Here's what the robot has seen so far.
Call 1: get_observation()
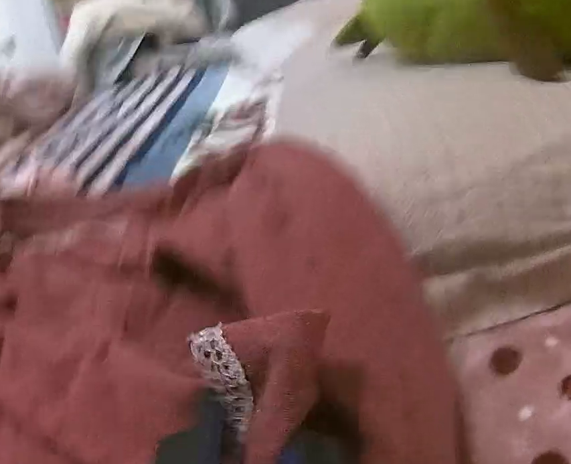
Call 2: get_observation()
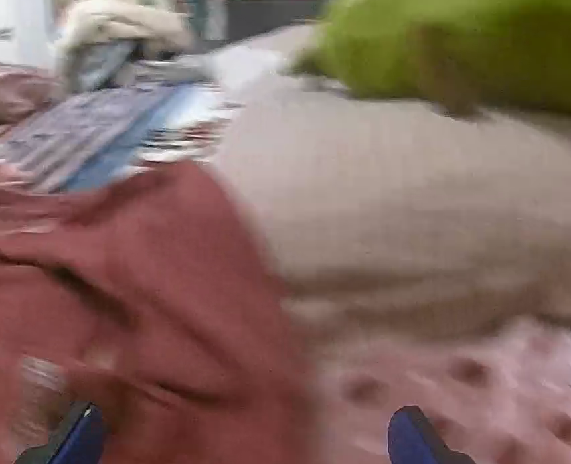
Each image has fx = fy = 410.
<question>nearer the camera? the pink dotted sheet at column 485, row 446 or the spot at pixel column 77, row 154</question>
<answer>pink dotted sheet at column 485, row 446</answer>
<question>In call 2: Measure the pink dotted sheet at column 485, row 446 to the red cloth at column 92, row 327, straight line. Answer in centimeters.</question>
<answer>21.7</answer>
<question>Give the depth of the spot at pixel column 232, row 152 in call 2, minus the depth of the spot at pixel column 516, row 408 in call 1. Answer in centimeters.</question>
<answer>13.5</answer>
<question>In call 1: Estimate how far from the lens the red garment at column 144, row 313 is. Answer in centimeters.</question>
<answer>24.1</answer>
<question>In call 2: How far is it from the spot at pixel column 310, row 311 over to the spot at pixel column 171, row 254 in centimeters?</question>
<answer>7.4</answer>
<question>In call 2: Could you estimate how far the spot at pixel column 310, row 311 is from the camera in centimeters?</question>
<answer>20.0</answer>
